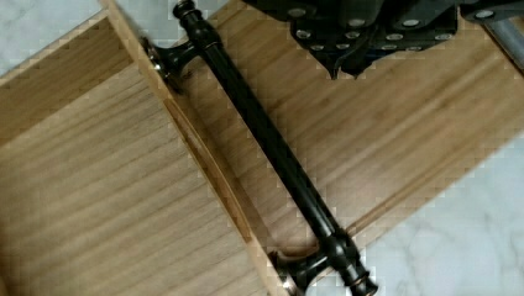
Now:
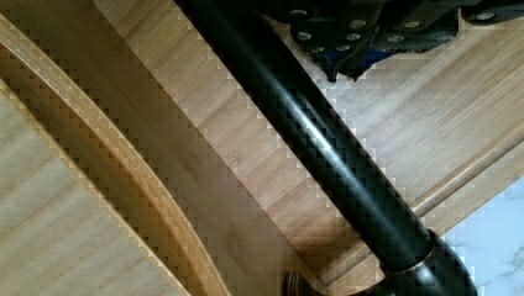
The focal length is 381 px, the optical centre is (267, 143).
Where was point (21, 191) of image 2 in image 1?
[132, 211]
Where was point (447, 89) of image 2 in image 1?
[349, 180]
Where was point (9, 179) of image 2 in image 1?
[127, 204]
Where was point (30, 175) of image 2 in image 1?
[139, 203]
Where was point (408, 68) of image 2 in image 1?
[330, 168]
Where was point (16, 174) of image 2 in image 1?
[132, 202]
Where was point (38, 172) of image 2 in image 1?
[143, 201]
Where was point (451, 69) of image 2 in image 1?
[351, 170]
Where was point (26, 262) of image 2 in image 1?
[123, 251]
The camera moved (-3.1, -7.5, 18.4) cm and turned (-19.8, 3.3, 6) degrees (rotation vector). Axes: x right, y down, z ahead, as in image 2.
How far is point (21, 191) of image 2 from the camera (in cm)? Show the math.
In image 1: (132, 211)
Lens distortion: small
Without the rotation = (132, 211) rotated by (19.8, -3.3, -6) degrees = (109, 93)
Disparity in y = 93 - 191 = -98 px
Pixels from centre = 93 - 143 = -50 px
Depth = (focal length * move down - pixels from centre * move ahead) / disparity = (381 * (-7.5) - (-50) * 18.4) / (-98) = (-2857.5 - (-920)) / (-98) = -1937.5 / (-98) = 19.8 cm
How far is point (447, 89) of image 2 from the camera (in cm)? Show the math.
In image 1: (349, 180)
Lens distortion: small
Without the rotation = (349, 180) rotated by (19.8, -3.3, -6) degrees = (325, 39)
Disparity in x = 325 - 447 = -122 px
Pixels from centre = 325 - 267 = 58 px
Depth = (focal length * move right - pixels from centre * move ahead) / disparity = (381 * (-3.1) - 58 * 18.4) / (-122) = (-1181.1 - 1067.2) / (-122) = -2248.3 / (-122) = 18.4 cm
